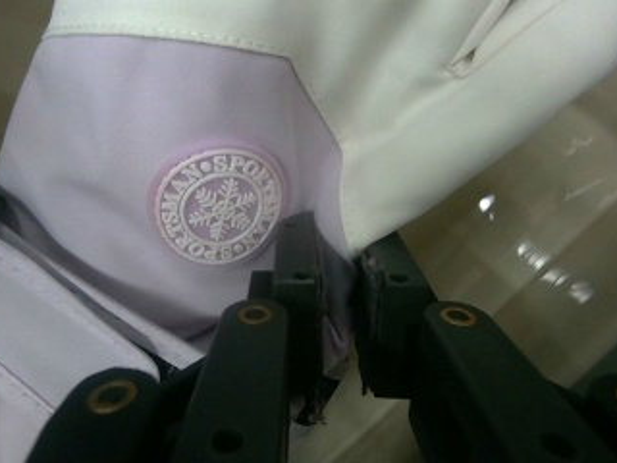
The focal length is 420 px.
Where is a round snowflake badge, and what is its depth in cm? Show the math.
Location: (216, 207)
Opposite edges: (153, 206), (282, 206)
Size in pixels = 282 - 153 = 129 px
Physical size ≈ 2.6 cm
Depth = focal length × physical size / size in pixels = 420 × 2.6 / 129 = 8.5 cm
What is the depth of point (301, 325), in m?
0.077
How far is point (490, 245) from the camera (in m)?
0.149
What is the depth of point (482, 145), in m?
0.085
